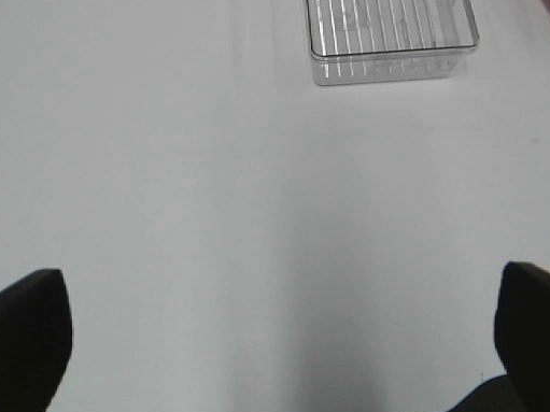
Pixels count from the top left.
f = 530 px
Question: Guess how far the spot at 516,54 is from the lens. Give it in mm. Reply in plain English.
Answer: That's 458 millimetres.

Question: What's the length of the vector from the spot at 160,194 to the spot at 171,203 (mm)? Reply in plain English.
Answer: I'd say 12 millimetres.

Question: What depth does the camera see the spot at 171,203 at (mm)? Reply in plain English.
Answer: Roughly 419 millimetres.

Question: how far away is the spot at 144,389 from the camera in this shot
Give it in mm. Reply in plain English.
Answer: Its depth is about 374 millimetres.

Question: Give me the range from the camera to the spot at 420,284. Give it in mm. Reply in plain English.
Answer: About 395 millimetres from the camera.

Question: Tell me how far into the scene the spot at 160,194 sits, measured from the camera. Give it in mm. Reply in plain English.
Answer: Somewhere near 422 millimetres.

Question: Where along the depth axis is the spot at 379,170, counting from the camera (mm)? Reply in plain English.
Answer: It's 426 millimetres away.

